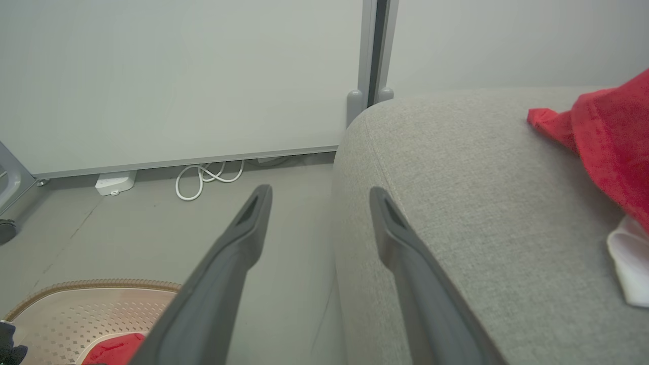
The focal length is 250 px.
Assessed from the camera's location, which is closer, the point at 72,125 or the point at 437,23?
the point at 437,23

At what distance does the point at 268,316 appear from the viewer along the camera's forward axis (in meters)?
0.461

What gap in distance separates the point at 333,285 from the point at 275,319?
12.7cm

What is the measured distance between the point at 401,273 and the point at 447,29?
658mm

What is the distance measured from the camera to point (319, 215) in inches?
25.20

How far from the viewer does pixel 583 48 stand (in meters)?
0.593

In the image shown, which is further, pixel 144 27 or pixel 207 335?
pixel 144 27

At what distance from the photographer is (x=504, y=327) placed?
0.121 metres

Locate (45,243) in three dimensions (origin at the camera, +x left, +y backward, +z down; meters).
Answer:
(0.700, -0.588, 0.160)

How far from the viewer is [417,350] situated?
0.060 metres

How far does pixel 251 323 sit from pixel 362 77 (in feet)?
1.930

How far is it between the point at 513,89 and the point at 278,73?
0.458 m

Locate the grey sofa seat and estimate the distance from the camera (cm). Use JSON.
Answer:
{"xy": [482, 203], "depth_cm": 17.4}

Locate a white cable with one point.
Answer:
(202, 177)

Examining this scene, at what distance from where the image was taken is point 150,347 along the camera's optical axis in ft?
0.165

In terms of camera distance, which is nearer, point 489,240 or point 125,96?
point 489,240

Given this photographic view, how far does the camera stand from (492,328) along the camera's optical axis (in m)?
0.123

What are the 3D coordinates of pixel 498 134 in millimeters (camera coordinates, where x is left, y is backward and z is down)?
(-168, -230, -44)

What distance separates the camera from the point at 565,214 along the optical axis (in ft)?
0.504
